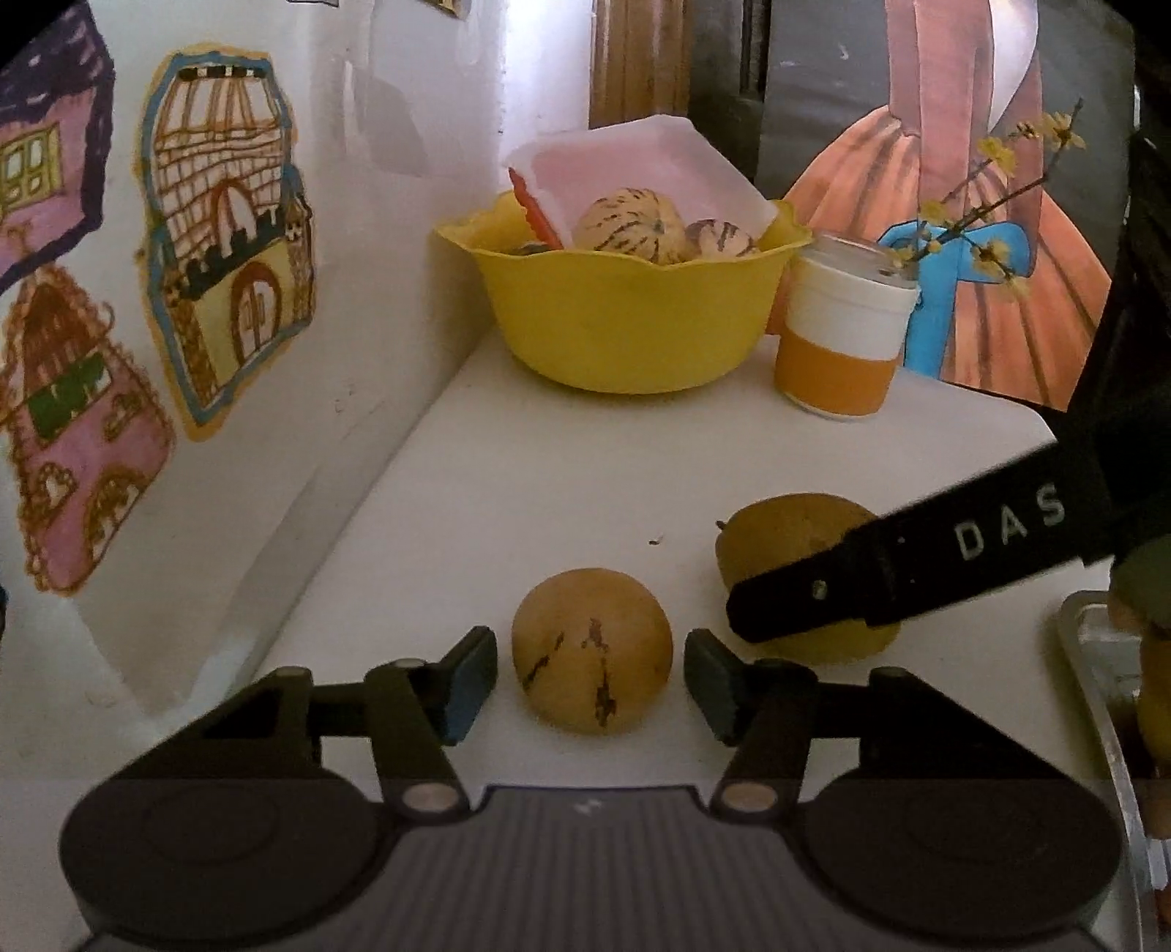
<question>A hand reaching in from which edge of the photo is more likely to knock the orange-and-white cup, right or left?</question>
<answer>right</answer>
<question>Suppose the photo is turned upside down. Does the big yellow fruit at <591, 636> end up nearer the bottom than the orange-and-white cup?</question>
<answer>no</answer>
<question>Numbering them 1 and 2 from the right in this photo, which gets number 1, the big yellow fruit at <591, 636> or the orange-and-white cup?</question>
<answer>the orange-and-white cup</answer>
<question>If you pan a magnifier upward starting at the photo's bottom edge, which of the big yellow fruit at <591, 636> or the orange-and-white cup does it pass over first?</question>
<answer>the big yellow fruit</answer>
